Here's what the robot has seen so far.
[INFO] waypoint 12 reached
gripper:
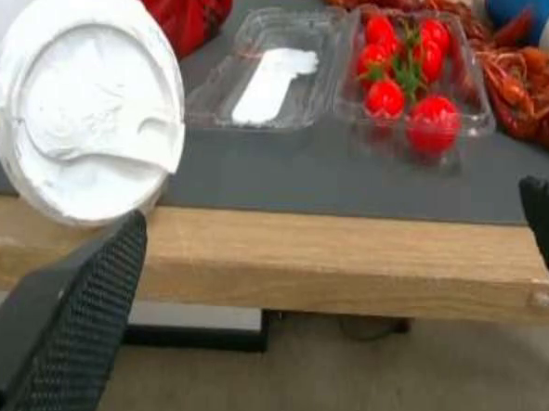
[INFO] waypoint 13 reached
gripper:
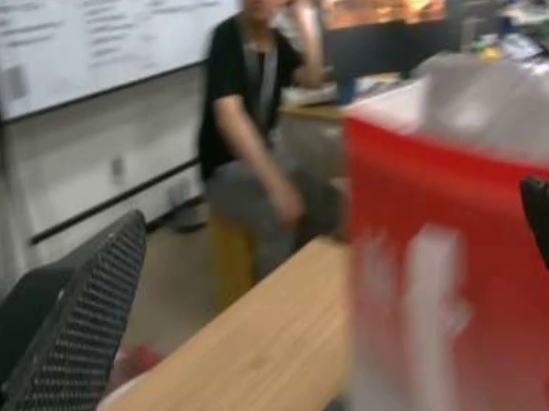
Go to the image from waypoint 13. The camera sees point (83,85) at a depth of 229cm.
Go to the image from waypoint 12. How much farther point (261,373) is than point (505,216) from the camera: 90cm.
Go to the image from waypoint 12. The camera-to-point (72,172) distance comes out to 21cm.
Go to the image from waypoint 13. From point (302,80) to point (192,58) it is 108cm.
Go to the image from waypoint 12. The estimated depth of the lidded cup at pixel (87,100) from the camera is 21cm.
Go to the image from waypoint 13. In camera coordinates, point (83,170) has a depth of 251cm.
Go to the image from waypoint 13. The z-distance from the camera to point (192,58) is 272cm.
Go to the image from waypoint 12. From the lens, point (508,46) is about 39cm away.
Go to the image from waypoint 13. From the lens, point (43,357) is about 8cm away.
